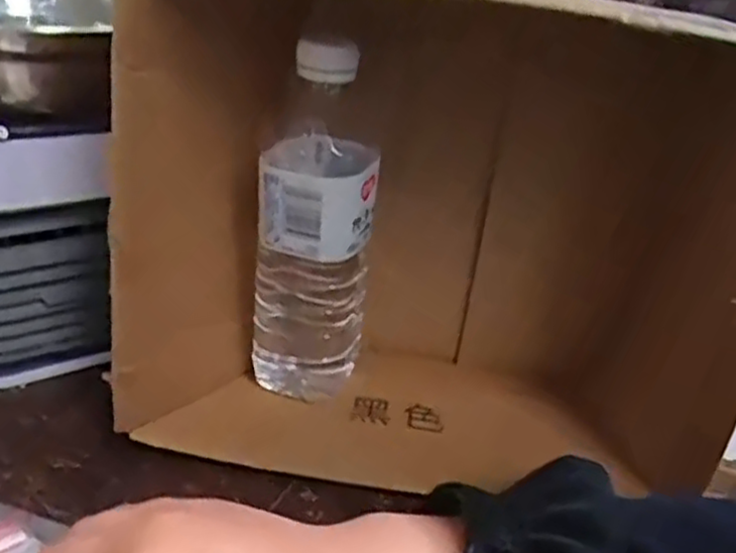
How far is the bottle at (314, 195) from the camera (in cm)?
44.1
